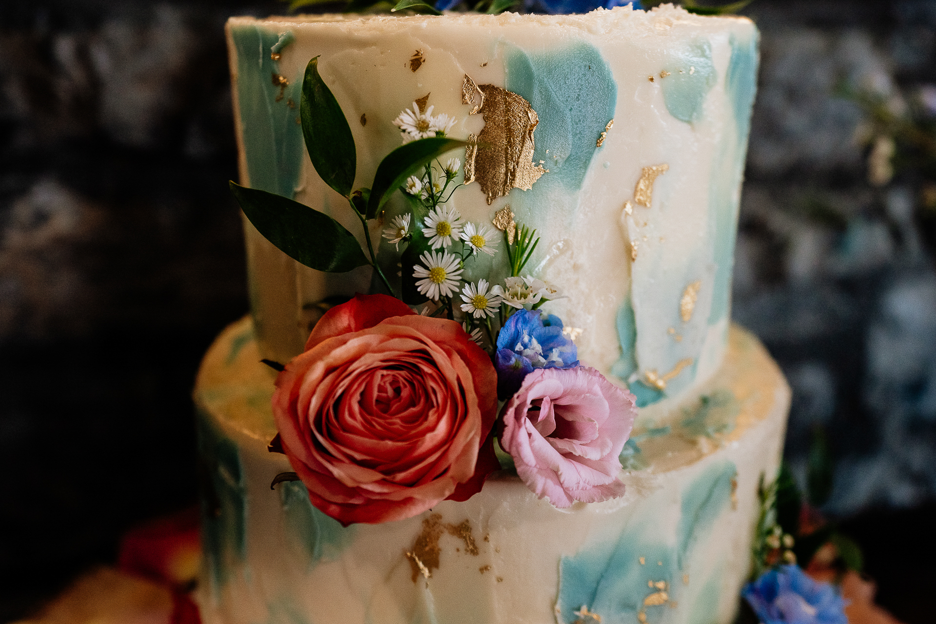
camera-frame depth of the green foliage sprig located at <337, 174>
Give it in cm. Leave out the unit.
27.4
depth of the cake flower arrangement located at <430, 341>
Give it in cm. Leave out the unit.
25.5
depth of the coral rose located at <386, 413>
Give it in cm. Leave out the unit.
25.3
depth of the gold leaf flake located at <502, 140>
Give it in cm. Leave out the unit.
27.8
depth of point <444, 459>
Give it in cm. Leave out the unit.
24.9
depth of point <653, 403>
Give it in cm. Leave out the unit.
32.7
